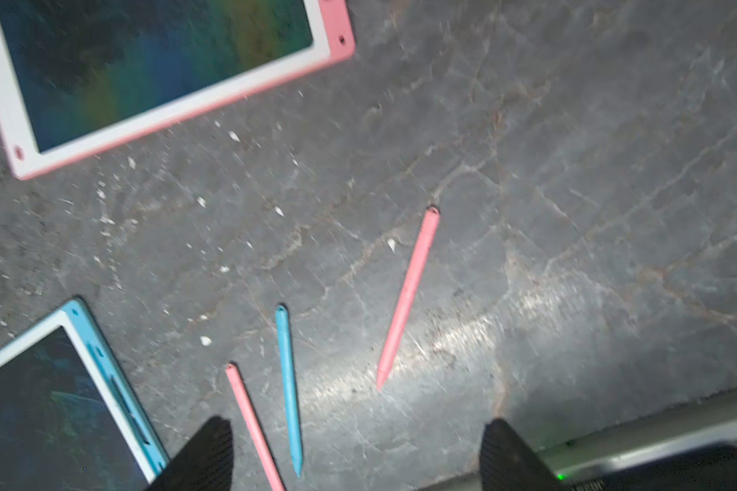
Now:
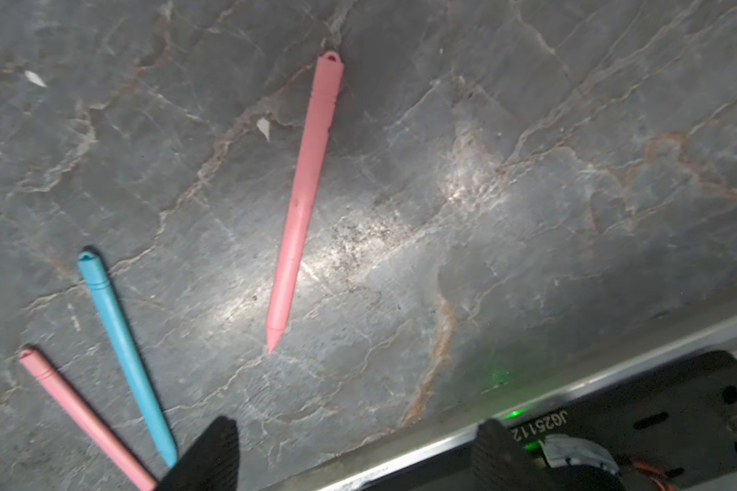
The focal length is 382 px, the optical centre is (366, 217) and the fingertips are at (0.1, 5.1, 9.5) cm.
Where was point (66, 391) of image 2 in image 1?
[244, 398]
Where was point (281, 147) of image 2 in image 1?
[400, 256]
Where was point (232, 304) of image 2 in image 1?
[358, 351]
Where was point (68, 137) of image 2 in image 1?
[287, 241]
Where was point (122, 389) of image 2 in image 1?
[277, 403]
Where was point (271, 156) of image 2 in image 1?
[394, 261]
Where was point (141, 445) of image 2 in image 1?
[278, 450]
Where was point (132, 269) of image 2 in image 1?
[302, 320]
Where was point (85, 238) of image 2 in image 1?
[281, 298]
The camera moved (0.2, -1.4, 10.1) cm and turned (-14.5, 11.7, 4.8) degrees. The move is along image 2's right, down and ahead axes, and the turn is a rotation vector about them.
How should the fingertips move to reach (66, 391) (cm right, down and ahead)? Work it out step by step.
In image 1: (244, 398)
Lens distortion: small
Corrected for the turn = (244, 398) rotated by (14.5, -11.7, -4.8) degrees = (178, 312)
Disparity in x = 178 - 66 = 112 px
Pixels from centre = 178 - 366 = -188 px
Depth = (focal length * move right - pixels from centre * move ahead) / disparity = (382 * 0.2 - (-188) * 10.1) / 112 = (76.4 - (-1898.8)) / 112 = 1975.2 / 112 = 17.6 cm
Right of the camera: about -13.8 cm
Down from the camera: about 7.5 cm
From the fingertips = (right, down, depth) - fingertips = (-13.8, 7.5, 17.6) - (0.1, 5.1, 9.5) = (-13.9, 2.4, 8.1) cm
Between the fingers? no
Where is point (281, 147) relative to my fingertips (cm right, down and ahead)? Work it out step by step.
In image 1: (400, 256)
Lens distortion: small
Corrected for the turn = (400, 256) rotated by (14.5, -11.7, -4.8) degrees = (320, 159)
Disparity in x = 320 - 281 = 39 px
Pixels from centre = 320 - 366 = -46 px
Depth = (focal length * move right - pixels from centre * move ahead) / disparity = (382 * 0.2 - (-46) * 10.1) / 39 = (76.4 - (-464.6)) / 39 = 541 / 39 = 13.9 cm
Right of the camera = (x - centre x) * depth / focal length = (281 - 366) * 13.9 / 382 = -3.1 cm
Down from the camera = (y - centre y) * depth / focal length = (147 - 217) * 13.9 / 382 = -2.5 cm
From the fingertips = (right, down, depth) - fingertips = (-3.1, -2.5, 13.9) - (0.1, 5.1, 9.5) = (-3.2, -7.6, 4.4) cm
Between the fingers? no
